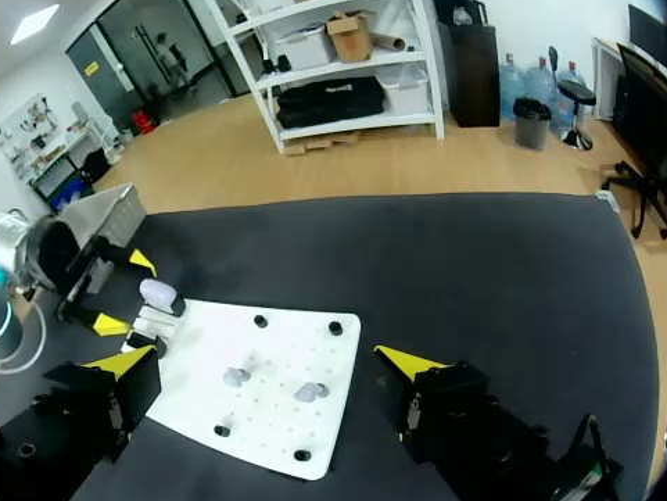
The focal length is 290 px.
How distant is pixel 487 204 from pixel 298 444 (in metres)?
0.339

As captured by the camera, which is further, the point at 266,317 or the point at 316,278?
the point at 316,278

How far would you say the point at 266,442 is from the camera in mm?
214

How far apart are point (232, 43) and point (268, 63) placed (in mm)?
288

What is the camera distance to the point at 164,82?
3.182 m

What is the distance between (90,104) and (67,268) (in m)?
4.839

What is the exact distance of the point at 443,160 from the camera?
1.600m

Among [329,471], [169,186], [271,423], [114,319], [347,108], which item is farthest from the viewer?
[169,186]

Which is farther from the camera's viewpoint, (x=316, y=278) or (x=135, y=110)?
(x=135, y=110)

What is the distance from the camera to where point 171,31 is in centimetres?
257.7

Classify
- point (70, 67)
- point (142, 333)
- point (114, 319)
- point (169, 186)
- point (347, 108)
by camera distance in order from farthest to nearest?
point (70, 67) > point (169, 186) > point (347, 108) > point (142, 333) > point (114, 319)

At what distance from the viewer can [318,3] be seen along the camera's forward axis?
1.187m

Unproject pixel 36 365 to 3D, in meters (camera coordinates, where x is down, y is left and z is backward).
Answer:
(0.231, 0.547, -0.307)

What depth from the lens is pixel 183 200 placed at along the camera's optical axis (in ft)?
6.512

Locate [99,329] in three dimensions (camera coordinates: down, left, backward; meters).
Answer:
(0.090, 0.251, -0.237)

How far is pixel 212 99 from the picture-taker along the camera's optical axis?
3.493 meters

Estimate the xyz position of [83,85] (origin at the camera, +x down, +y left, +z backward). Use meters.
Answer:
(-2.636, 3.659, -2.734)

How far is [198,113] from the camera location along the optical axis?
3.443 m

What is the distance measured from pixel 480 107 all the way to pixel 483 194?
1753mm

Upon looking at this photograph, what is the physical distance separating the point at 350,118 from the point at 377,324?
1.826 meters

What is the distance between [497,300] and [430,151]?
1.615 m

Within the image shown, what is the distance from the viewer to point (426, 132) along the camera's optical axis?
1.815 m

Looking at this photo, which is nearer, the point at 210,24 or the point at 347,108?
the point at 347,108
